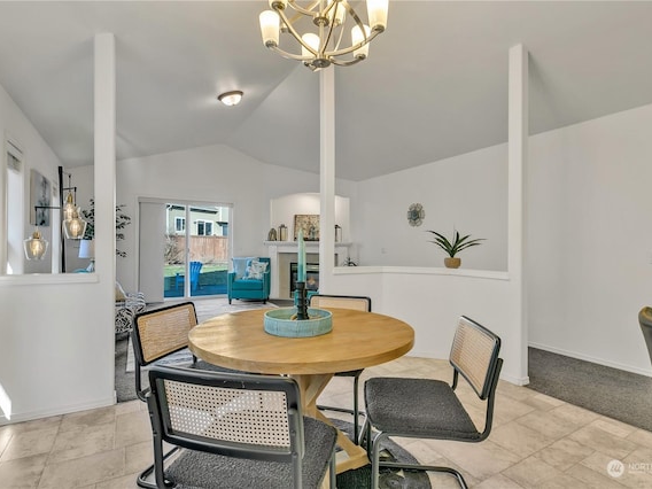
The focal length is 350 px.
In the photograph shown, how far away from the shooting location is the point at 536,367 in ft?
10.6

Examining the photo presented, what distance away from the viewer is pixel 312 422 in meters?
1.20

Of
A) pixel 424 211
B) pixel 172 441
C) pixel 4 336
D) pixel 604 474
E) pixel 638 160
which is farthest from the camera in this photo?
pixel 424 211

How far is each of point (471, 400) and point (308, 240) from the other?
17.0ft

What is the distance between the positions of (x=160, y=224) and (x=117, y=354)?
3.58 m

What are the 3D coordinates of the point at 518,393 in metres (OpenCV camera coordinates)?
(1.45, 1.12, 2.65)

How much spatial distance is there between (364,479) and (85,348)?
6.45 feet

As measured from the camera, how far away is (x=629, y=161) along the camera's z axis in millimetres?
3190

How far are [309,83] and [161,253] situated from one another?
14.4 ft

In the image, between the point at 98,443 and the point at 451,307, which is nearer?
the point at 98,443

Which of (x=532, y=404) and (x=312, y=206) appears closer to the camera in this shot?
(x=532, y=404)

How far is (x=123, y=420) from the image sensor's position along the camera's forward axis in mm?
2204

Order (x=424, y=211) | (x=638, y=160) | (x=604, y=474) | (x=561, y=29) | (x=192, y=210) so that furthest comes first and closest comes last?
(x=192, y=210), (x=424, y=211), (x=638, y=160), (x=561, y=29), (x=604, y=474)

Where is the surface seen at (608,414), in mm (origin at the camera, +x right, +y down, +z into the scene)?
(1860, 1121, 2312)

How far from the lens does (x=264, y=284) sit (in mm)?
6601

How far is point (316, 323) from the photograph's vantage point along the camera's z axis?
1.42 metres

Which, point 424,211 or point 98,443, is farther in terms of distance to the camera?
point 424,211

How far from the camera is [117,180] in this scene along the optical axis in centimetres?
602

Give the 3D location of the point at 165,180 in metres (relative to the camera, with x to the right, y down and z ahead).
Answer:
(-2.94, -1.17, 6.41)

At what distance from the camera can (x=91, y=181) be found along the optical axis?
5922 millimetres

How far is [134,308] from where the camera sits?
4046 mm

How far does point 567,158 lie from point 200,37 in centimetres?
367

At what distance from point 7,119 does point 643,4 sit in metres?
4.84
